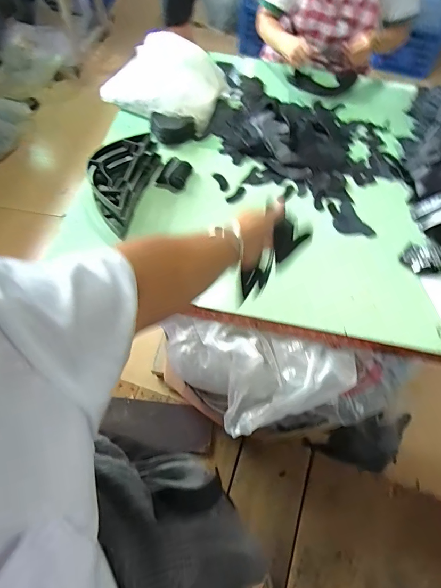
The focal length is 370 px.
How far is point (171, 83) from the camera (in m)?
1.099
